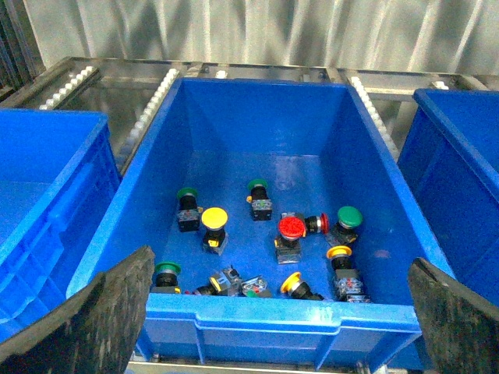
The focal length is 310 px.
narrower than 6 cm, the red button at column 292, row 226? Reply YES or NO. YES
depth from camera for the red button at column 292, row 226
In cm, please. 46.6 cm
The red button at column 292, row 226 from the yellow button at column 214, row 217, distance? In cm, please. 11.8 cm
